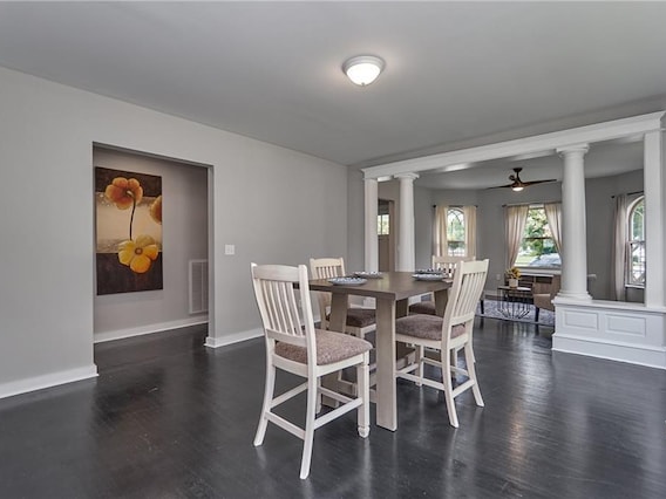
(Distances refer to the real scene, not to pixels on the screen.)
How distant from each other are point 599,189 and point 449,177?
116 inches

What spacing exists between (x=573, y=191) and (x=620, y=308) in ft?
4.26

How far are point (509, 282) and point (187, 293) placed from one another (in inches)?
208

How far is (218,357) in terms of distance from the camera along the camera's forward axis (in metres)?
3.68

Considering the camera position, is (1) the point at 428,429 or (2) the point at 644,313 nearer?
(1) the point at 428,429

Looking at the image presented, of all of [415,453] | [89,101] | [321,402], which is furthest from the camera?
[89,101]

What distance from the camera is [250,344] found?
419cm

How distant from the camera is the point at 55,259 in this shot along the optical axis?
295cm

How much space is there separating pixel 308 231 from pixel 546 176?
4871 millimetres

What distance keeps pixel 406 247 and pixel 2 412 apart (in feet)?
15.2

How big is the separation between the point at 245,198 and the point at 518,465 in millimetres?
3742

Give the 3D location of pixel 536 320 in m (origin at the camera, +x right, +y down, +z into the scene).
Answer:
(3.00, 1.05, 5.44)

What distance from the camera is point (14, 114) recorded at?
9.01 ft

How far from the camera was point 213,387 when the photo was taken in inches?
114

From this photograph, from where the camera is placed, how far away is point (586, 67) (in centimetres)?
287

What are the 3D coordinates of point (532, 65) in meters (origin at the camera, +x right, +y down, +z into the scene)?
(1.52, -1.41, 2.81)

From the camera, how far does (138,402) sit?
2599 mm

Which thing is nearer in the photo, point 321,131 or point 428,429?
point 428,429

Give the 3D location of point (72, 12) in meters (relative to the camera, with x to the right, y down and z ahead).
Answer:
(-1.53, -1.39, 2.08)

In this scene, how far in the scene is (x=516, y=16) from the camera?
2209mm

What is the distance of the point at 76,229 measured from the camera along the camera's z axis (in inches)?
121

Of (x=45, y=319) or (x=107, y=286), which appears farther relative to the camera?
(x=107, y=286)

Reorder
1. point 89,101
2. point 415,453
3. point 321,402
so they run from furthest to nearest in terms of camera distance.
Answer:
point 89,101, point 321,402, point 415,453
